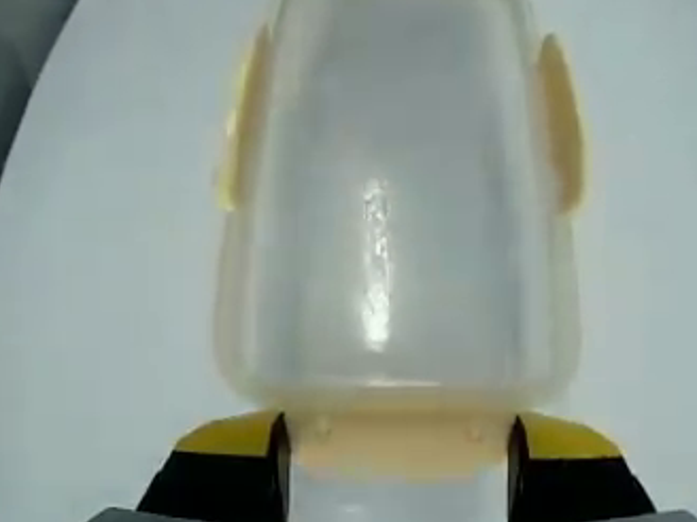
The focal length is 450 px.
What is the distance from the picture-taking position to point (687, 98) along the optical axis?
0.24 meters

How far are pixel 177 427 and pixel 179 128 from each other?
0.17 m

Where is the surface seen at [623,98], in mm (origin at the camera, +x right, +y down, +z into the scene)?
(176, -102, 237)

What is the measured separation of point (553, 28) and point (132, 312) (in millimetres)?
314

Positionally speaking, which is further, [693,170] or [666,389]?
[693,170]

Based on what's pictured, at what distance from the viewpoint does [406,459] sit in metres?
0.11

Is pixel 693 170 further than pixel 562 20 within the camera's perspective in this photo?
No

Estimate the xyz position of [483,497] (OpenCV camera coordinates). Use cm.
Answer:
(6.1, 11.5, 18.8)

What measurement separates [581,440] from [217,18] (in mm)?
308

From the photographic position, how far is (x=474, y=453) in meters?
0.11

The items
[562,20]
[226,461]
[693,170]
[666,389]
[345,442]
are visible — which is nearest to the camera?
[226,461]

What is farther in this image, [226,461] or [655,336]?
[655,336]

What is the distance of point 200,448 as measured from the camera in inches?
3.58

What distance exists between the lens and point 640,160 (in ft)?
0.74

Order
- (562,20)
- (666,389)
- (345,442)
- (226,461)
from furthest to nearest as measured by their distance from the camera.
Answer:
1. (562,20)
2. (666,389)
3. (345,442)
4. (226,461)

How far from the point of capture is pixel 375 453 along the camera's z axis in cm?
11.2

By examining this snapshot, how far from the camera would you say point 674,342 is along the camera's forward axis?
0.650ft

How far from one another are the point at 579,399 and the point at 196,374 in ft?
0.62

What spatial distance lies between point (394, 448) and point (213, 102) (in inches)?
8.55

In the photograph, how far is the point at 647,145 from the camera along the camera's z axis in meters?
0.23

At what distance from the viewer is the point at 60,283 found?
0.733 feet

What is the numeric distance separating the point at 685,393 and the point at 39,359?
364mm

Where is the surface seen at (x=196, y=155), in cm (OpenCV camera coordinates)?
(-8.6, -5.7, 23.9)
